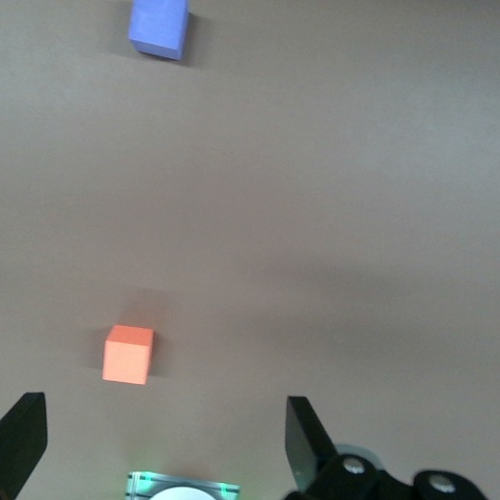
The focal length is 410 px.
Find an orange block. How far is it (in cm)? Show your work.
Position in the image: (127, 343)
Opposite edges: (123, 382), (131, 327)
Apparent span = sqrt((131 - 123)^2 + (382 - 327)^2) = 56 px
Actual span: about 8.2 cm
Depth = focal length * actual span / apparent span = 410 * 8.2 / 56 = 60.0 cm
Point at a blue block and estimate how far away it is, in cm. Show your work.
Position in the image: (157, 29)
Opposite edges: (131, 22), (186, 30)
Apparent span = sqrt((186 - 131)^2 + (30 - 22)^2) = 56 px
Actual span: about 6.7 cm
Depth = focal length * actual span / apparent span = 410 * 6.7 / 56 = 49.1 cm
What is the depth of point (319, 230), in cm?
59.9
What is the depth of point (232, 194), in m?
0.586
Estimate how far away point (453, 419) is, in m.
0.677
